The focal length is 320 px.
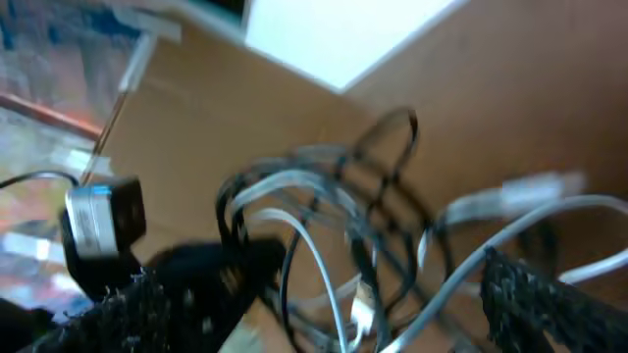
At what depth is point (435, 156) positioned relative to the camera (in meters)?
0.45

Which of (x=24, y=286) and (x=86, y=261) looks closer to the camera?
(x=86, y=261)

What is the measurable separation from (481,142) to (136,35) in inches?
39.32

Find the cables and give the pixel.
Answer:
(334,216)

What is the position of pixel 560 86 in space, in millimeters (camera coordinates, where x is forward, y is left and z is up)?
(304, -241, 85)

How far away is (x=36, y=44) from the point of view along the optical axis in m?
0.87

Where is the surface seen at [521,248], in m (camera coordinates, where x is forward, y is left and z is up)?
(0.279, -0.186, -0.065)

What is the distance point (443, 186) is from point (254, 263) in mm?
292

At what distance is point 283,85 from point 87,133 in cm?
59.1

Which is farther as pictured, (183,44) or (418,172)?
(183,44)

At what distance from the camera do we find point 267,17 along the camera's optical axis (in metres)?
0.85

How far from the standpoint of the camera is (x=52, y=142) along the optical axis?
86.4cm

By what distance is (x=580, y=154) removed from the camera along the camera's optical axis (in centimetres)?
26.3

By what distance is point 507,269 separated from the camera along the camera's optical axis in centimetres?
7.6

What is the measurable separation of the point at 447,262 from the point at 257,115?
2.643 ft

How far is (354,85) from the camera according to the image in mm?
950

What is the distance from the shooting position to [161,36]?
96.8cm

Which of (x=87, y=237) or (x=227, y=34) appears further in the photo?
(x=227, y=34)
